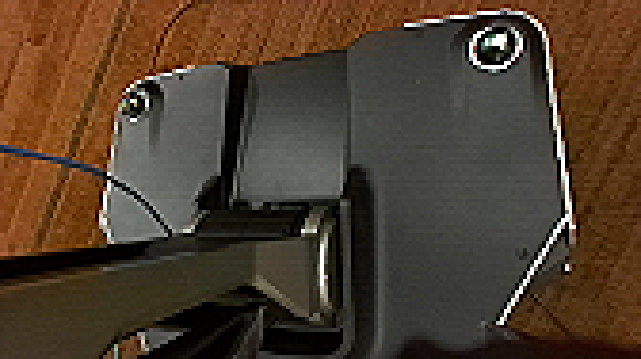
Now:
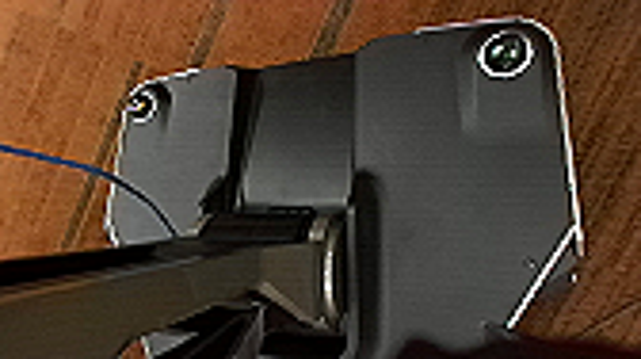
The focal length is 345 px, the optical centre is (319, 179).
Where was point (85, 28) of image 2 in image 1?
[77, 26]
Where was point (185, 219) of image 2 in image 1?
[180, 216]
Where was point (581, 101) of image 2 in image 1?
[574, 92]
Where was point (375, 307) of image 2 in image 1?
[370, 302]
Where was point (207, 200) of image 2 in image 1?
[204, 196]
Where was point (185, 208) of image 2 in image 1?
[180, 205]
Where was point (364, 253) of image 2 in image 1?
[358, 249]
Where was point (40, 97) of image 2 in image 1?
[32, 97]
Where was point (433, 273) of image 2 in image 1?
[426, 267]
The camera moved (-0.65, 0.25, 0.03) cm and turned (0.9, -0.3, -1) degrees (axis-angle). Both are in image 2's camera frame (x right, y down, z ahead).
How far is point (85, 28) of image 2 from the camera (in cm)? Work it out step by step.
In image 1: (77, 26)
Lens distortion: small
With the camera's turn undone = (77, 26) rotated by (-0.9, 0.3, 1) degrees = (84, 29)
Disparity in x = 84 - 85 = -1 px, too small to triangulate
Depth ~ 107.0 cm
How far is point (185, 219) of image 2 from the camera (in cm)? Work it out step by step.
In image 1: (180, 216)
Lens distortion: small
With the camera's turn undone = (180, 216) rotated by (-0.9, 0.3, 1) degrees = (181, 219)
Disparity in x = 181 - 185 = -4 px, too small to triangulate
Depth ~ 50.3 cm
